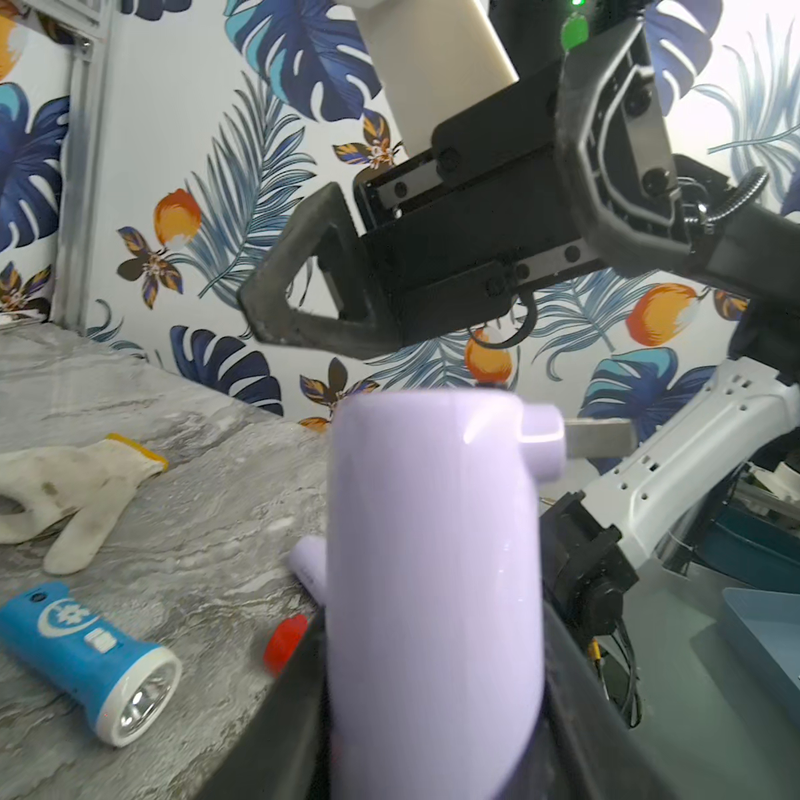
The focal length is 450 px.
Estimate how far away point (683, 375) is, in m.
0.64
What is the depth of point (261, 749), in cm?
6.1
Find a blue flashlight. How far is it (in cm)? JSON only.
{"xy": [117, 673], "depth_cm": 25.9}
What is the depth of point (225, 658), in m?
0.33
